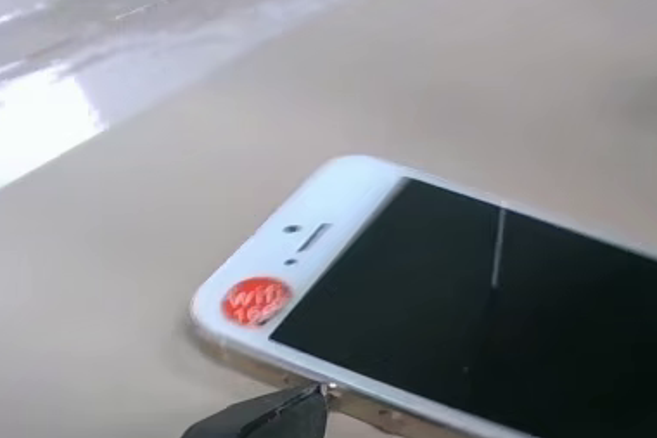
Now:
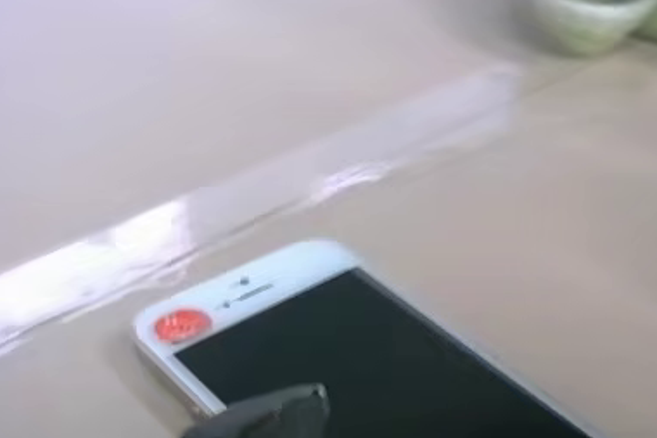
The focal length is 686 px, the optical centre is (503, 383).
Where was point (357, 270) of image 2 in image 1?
moved
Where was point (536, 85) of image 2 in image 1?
out of view
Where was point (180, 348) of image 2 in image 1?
moved
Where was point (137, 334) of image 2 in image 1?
moved
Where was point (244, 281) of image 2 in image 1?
moved
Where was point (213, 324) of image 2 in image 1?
moved
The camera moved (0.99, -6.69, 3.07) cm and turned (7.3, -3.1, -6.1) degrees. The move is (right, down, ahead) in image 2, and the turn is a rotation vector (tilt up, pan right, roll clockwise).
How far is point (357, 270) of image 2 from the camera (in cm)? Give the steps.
Same point in image 1: it moved, so can't triangulate
Depth: about 18.3 cm
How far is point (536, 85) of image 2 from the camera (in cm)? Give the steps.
Same point in image 1: out of view, so can't triangulate
Depth: about 27.3 cm
